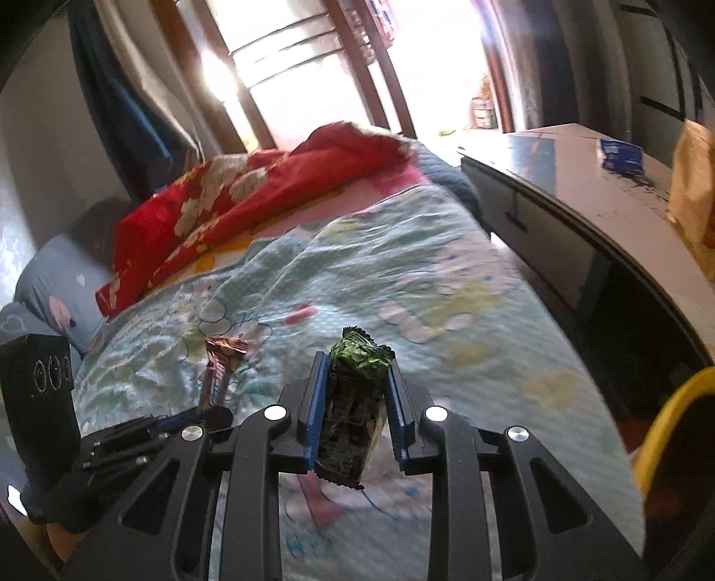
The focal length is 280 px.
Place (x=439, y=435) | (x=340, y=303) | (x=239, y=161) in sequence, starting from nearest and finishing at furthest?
(x=439, y=435), (x=340, y=303), (x=239, y=161)

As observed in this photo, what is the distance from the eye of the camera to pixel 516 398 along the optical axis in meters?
0.127

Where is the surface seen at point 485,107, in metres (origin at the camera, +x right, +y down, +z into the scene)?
(1.273, -1.829, 2.003)

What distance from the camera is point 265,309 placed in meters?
0.252

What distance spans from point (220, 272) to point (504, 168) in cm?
72.3

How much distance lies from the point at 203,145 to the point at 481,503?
5.110 ft

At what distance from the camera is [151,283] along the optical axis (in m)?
0.470

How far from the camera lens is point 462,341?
0.551 feet

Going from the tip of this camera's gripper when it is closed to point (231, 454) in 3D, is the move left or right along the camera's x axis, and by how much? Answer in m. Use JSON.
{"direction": "left", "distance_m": 0.038}

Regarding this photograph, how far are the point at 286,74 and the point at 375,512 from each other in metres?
1.694

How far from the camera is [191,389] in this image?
0.215m

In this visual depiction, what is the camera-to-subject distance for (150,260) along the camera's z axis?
47.3cm

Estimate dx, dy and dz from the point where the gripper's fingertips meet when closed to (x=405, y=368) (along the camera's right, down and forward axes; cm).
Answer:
(3.1, 1.1, 4.2)

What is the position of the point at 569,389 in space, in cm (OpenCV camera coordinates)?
(12.5, 5.6, 11.6)

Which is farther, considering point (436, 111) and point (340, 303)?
point (436, 111)

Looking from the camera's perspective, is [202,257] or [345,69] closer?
[202,257]

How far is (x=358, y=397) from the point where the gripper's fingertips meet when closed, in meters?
0.018

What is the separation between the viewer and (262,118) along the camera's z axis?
48.26 inches

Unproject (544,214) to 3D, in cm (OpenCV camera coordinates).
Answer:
(44.5, -18.7, 51.7)

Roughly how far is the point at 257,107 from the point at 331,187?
1226 millimetres

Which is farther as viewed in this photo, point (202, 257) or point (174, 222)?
point (174, 222)

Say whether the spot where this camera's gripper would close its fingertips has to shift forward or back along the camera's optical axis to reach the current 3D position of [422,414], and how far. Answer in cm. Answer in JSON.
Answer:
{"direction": "back", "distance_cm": 5.0}

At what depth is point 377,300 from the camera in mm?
223

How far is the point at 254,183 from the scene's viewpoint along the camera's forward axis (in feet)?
1.643

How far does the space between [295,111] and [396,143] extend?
4.091ft

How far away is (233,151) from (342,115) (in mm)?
663

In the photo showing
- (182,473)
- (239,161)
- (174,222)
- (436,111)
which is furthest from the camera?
(436,111)
